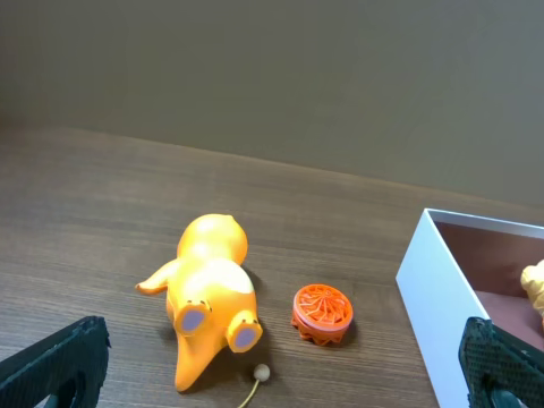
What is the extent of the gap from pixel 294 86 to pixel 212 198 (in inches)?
8.69

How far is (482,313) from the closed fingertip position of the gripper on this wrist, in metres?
0.197

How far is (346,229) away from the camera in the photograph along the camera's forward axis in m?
0.475

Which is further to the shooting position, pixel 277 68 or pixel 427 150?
pixel 427 150

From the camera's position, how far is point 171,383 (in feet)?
0.852

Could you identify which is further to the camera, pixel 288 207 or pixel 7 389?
pixel 288 207

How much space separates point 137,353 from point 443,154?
1.773 feet

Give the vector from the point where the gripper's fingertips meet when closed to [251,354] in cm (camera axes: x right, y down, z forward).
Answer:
(-1.9, 8.5, 19.6)

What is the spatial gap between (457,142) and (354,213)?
23.3 centimetres

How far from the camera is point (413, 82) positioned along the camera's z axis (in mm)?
549

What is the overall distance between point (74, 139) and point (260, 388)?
1.620ft

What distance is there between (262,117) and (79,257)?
34.9cm

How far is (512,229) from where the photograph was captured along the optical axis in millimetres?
353

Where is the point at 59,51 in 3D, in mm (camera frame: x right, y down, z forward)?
(-324, -233, 570)

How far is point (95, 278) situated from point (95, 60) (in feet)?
1.272

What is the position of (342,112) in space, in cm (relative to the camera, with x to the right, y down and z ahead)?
(11.3, -14.5, 58.0)

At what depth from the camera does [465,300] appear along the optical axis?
254mm

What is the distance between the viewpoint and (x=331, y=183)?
58.9 centimetres

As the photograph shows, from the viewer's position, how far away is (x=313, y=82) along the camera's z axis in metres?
0.561

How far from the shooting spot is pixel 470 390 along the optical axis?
8.8cm

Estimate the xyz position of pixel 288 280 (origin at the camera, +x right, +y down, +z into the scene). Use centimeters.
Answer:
(1.7, 7.7, 37.2)

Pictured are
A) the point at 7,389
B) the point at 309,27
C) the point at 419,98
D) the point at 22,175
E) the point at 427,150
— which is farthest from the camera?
the point at 427,150

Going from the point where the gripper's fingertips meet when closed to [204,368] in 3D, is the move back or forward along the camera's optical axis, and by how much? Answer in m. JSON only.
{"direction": "forward", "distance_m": 0.163}

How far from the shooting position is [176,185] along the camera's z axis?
0.506m

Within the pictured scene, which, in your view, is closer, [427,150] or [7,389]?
[7,389]

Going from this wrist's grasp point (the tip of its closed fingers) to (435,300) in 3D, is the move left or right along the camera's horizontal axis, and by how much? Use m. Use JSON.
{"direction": "right", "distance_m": 0.133}

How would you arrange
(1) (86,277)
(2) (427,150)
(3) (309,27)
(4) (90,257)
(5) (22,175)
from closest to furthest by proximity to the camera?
(1) (86,277) → (4) (90,257) → (5) (22,175) → (3) (309,27) → (2) (427,150)
